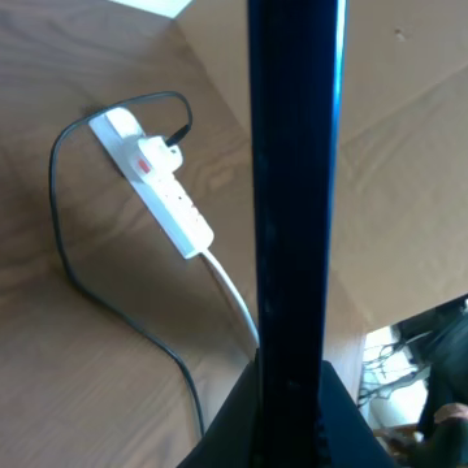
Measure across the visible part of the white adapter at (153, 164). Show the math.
Physical span ~ 20.2 cm
Edge pixels: (113, 109), (210, 242)
Span in the image = sqrt((210 - 113)**2 + (242 - 109)**2) = 165 px
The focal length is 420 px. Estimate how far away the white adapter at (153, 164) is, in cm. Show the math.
Distance from the camera = focal length * physical span / span in the image = 420 * 20.2 / 165 = 51.4 cm
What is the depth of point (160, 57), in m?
0.763
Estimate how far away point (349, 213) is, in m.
0.924
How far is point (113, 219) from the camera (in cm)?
46.9
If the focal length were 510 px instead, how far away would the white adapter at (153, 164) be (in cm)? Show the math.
Distance from the camera = focal length * physical span / span in the image = 510 * 20.2 / 165 = 62.4 cm
